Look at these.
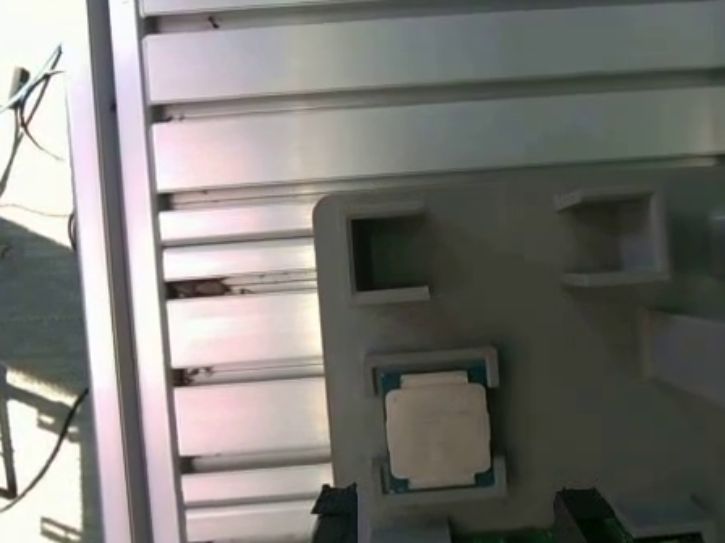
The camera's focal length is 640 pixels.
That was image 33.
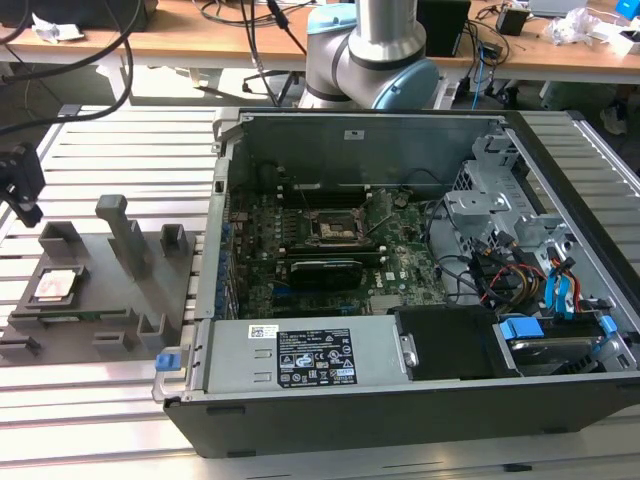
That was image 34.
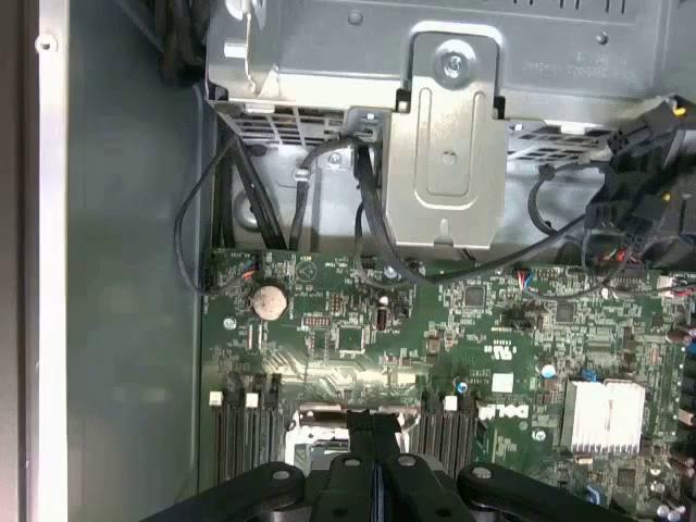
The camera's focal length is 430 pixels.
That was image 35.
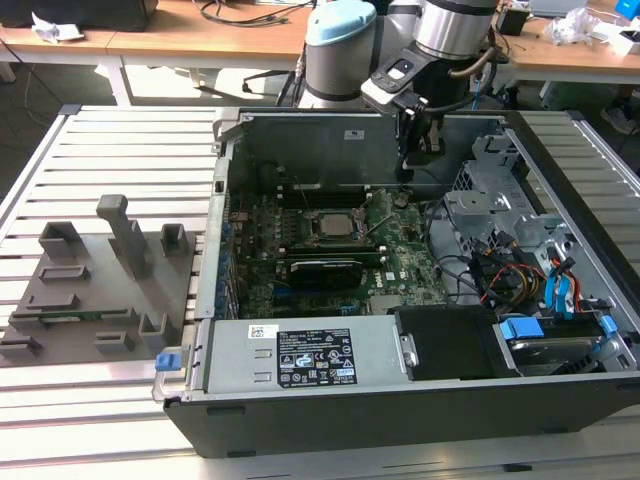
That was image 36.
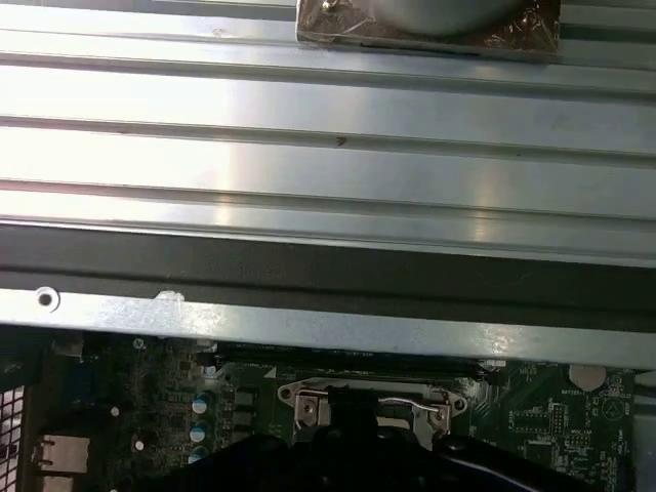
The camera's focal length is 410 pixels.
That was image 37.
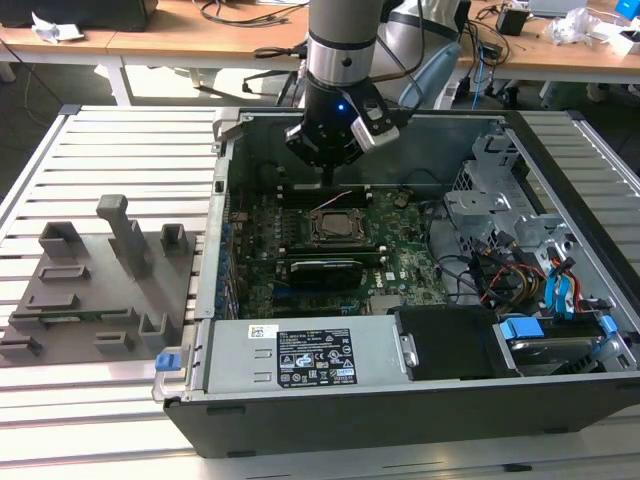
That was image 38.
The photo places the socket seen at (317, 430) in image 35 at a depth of 0.259m.
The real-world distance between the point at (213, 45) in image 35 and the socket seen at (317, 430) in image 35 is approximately 0.210m.
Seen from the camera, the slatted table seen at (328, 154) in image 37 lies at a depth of 0.254m.
